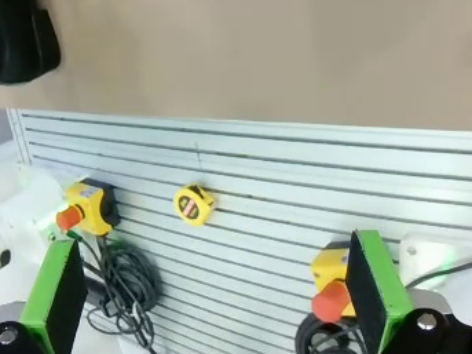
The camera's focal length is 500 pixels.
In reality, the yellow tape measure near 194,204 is 0.057 m wide.
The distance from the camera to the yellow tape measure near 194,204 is 0.722 m.
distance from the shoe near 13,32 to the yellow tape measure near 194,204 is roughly 0.355 m
